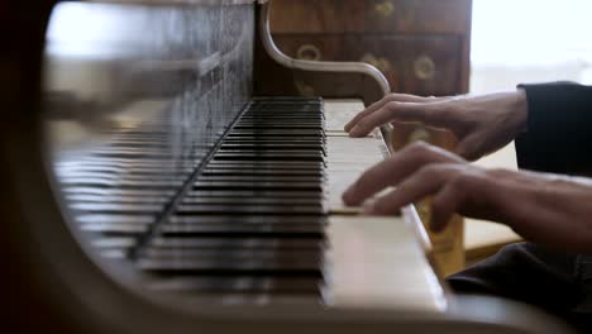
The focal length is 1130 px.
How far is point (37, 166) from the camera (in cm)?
48.7
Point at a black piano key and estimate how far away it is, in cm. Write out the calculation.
Pixel: (232, 266)
Endpoints: (137, 263), (320, 266)
Size in pixels = √((320 − 137)² + (266 − 263)²) = 183 px
Actual size ≈ 9.3 cm
Distance from the camera = focal length × actual size ÷ size in pixels = 1130 × 9.3 ÷ 183 = 57.4 cm
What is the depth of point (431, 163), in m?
0.631
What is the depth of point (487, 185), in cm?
61.5
